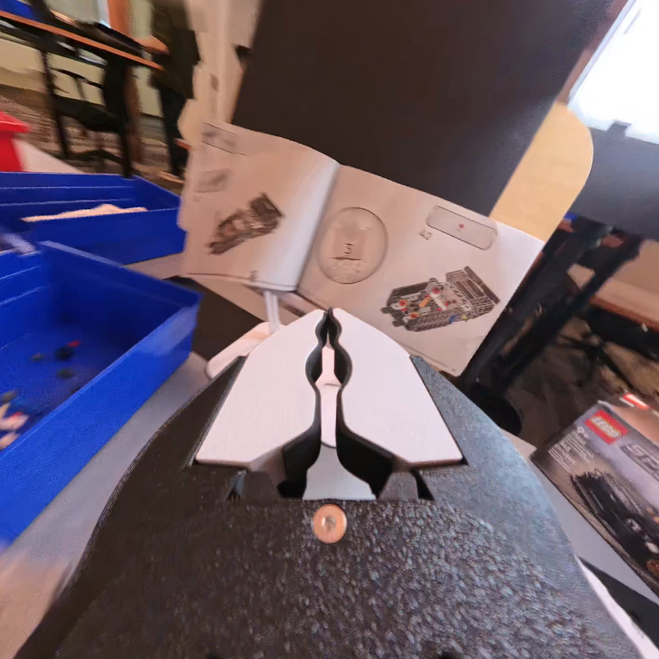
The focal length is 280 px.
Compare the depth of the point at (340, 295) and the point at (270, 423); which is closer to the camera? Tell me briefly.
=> The point at (270, 423) is nearer the lens.
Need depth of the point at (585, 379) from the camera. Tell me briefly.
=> 202.9 centimeters, roughly.
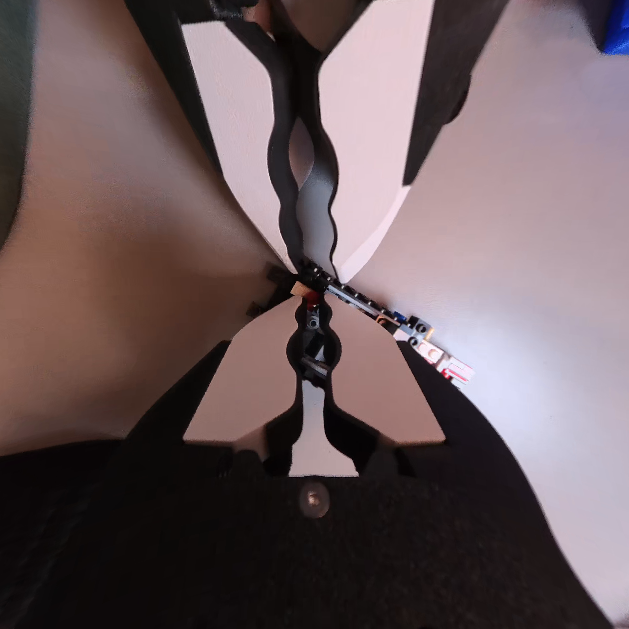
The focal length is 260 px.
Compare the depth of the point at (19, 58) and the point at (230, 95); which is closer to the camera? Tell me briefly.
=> The point at (230, 95) is nearer the lens.
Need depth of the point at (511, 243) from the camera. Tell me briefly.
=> 15.3 centimeters, roughly.
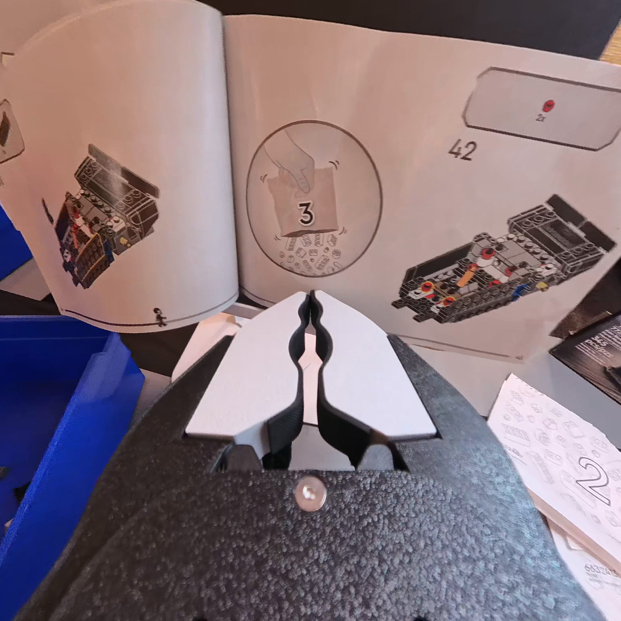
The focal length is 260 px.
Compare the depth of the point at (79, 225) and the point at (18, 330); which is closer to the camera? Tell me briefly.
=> The point at (79, 225) is nearer the lens.
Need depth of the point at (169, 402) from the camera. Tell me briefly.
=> 7.1 centimeters, roughly.
